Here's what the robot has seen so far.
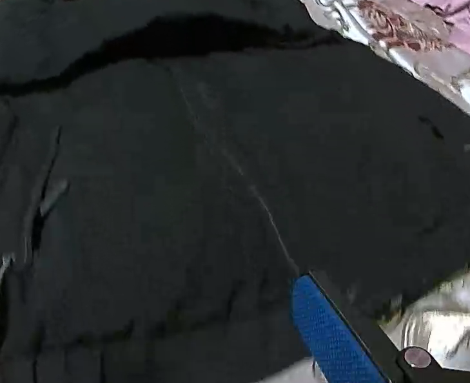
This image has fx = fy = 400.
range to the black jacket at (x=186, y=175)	10.3 inches
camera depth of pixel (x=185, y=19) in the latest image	16.1 inches
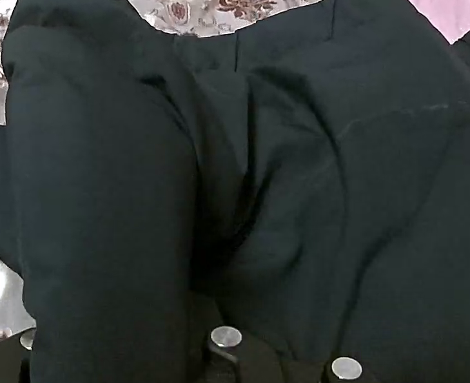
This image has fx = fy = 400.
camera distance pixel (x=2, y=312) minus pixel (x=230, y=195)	4.8 inches
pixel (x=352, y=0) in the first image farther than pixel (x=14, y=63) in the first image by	10.4 inches
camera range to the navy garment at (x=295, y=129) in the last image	6.2 inches
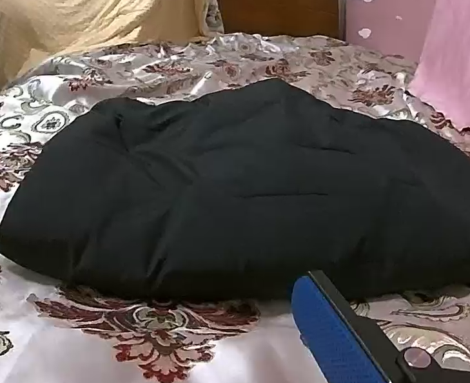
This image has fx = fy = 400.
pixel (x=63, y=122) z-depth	23.7 inches
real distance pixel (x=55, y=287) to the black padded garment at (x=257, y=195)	6.6 inches
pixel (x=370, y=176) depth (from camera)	13.4 inches
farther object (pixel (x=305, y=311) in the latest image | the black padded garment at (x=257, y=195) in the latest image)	the black padded garment at (x=257, y=195) in the latest image
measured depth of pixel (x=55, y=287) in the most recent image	10.2 inches
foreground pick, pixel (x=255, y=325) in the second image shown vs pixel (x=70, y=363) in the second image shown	pixel (x=70, y=363) in the second image shown
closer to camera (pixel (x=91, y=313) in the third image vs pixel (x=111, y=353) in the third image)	pixel (x=111, y=353) in the third image
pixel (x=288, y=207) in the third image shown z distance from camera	12.2 inches
